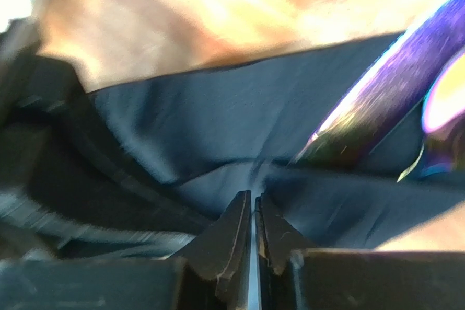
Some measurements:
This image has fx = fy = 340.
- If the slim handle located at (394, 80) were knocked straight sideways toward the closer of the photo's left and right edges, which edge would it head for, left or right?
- right
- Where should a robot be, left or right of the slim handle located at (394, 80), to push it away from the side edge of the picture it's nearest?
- right
